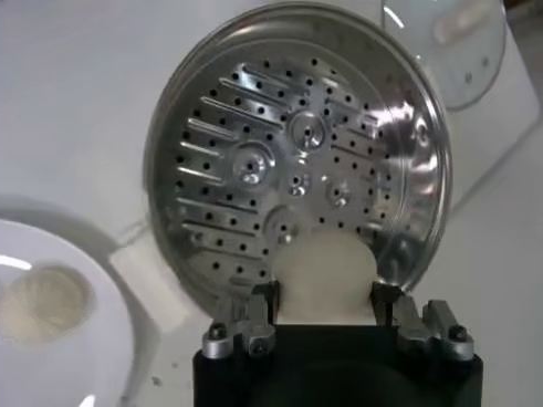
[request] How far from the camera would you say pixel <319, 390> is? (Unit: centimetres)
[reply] 12
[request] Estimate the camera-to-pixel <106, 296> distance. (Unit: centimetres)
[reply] 46
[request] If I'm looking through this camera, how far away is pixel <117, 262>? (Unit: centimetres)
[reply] 30
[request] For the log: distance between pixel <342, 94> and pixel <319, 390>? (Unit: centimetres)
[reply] 34
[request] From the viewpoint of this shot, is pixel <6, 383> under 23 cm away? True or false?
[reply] false
